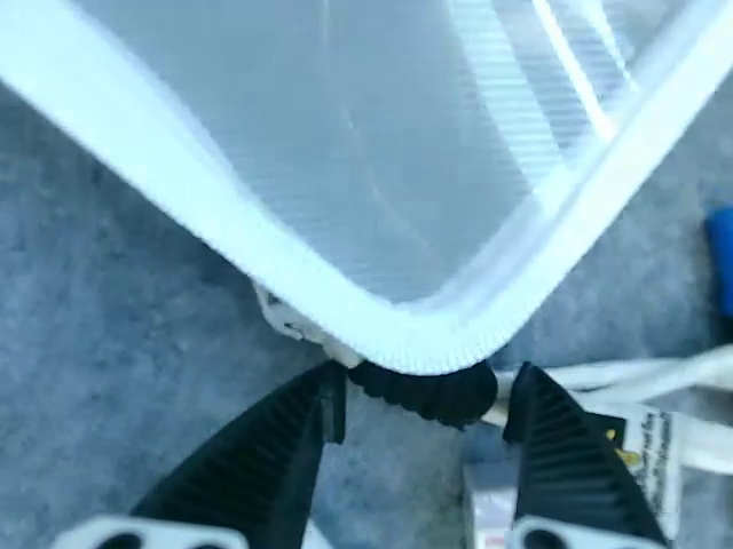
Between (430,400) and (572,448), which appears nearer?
(572,448)

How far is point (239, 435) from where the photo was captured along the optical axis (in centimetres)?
9.6

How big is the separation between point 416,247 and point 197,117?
0.059m

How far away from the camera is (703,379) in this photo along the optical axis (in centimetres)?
12.8

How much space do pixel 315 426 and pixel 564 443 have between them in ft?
0.160

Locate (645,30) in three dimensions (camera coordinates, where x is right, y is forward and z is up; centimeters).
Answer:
(6.1, 11.9, 5.6)

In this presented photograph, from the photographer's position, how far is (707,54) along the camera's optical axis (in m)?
0.118

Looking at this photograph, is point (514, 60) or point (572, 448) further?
point (514, 60)

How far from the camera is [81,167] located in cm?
11.8

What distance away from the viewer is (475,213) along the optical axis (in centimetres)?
12.3

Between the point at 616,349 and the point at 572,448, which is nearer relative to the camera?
the point at 572,448

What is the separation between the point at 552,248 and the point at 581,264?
10mm

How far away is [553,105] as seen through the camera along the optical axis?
0.120 metres

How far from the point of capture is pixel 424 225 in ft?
0.402

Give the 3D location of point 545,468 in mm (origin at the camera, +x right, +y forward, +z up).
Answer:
(28, 89, -33)

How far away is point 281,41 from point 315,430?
0.086 meters

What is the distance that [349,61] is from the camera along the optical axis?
0.118 m

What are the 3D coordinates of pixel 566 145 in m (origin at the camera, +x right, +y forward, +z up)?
(0.044, 0.121, 0.030)

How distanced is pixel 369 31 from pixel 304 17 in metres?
0.015

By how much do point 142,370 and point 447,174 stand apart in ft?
0.285

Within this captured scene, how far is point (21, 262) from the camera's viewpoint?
0.395 ft
